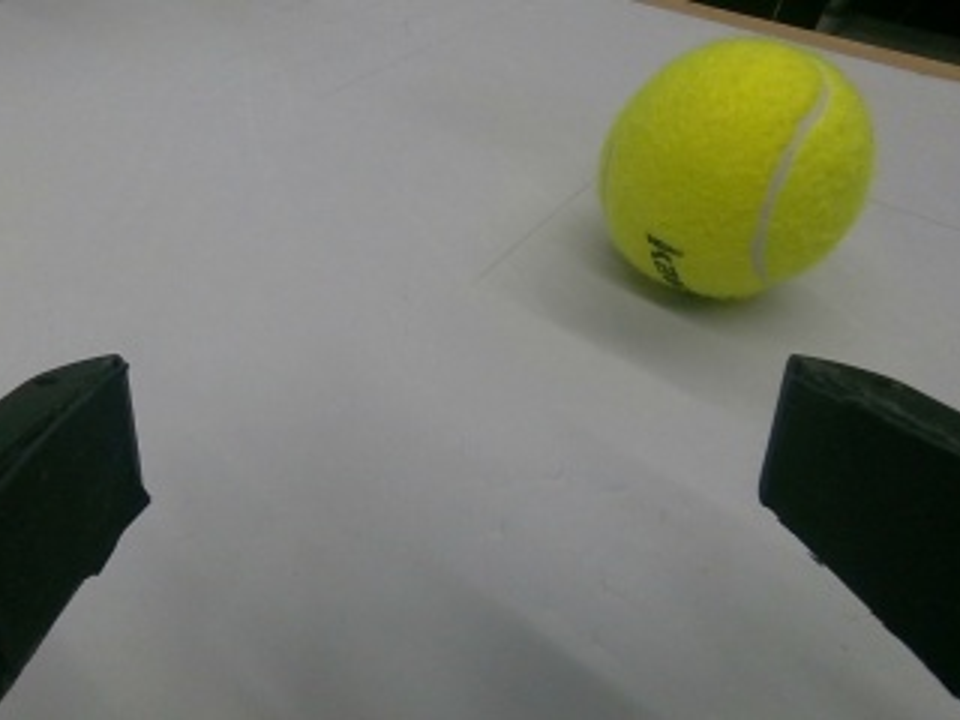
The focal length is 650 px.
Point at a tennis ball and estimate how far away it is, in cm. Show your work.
Location: (739, 145)
Opposite edges: (682, 59), (790, 276)
Size in the image = √((790 − 682)² + (276 − 59)²) = 242 px
Actual size ≈ 6.0 cm
Depth = focal length × actual size / size in the image = 650 × 6.0 / 242 = 16.1 cm
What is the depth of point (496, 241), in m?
0.207
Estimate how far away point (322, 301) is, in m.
0.184
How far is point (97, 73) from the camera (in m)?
0.284
